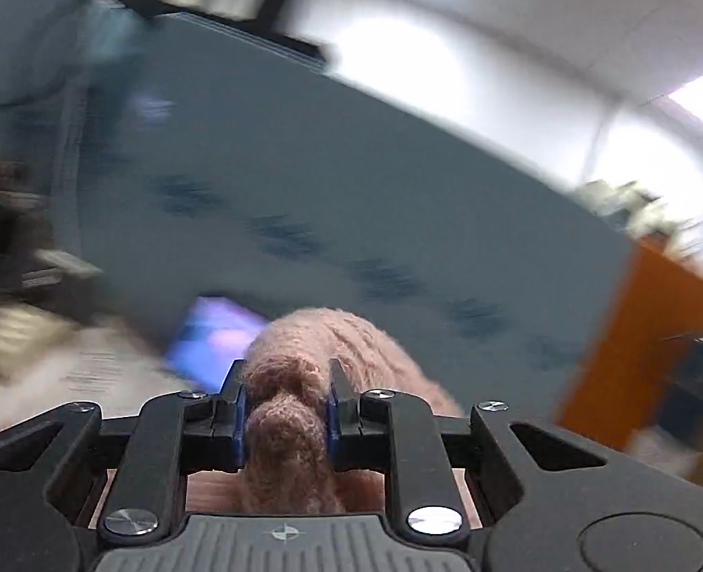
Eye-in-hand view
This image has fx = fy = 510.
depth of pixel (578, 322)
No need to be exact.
about 0.42 m
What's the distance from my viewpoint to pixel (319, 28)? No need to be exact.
about 3.58 m
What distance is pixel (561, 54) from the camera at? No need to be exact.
about 3.35 m
